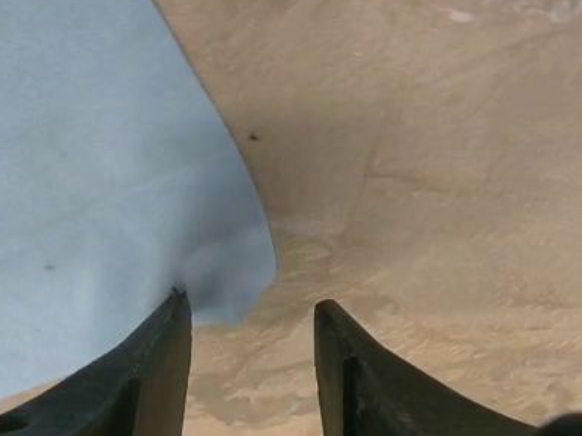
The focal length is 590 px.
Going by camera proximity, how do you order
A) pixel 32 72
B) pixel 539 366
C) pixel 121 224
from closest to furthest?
pixel 32 72, pixel 121 224, pixel 539 366

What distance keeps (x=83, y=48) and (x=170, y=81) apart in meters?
0.017

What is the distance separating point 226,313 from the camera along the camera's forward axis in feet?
0.533

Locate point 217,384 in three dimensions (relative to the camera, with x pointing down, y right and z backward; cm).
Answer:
(5.3, -2.4, -18.5)

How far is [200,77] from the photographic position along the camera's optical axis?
116 millimetres

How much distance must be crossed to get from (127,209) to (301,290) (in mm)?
53

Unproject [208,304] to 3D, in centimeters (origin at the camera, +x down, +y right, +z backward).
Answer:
(2.4, -2.3, -15.9)

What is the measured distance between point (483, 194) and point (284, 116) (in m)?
0.055

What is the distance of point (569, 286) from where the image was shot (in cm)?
17.5

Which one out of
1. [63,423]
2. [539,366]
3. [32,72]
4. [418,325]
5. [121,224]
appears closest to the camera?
[63,423]

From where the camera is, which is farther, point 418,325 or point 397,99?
point 418,325

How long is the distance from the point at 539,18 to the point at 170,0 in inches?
2.76

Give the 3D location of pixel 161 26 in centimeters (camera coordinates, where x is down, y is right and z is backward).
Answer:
(-3.5, -2.3, -10.7)

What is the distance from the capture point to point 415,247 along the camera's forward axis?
0.510ft

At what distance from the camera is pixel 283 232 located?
146 mm

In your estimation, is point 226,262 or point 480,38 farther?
point 226,262

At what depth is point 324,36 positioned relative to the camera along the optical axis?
11.4 centimetres

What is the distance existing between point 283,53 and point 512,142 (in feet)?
0.190

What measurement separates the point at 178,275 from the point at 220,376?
0.048m

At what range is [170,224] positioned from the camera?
5.47 inches

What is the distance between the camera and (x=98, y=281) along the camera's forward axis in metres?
0.148

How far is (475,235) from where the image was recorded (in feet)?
0.511

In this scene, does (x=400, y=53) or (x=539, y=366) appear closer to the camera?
(x=400, y=53)
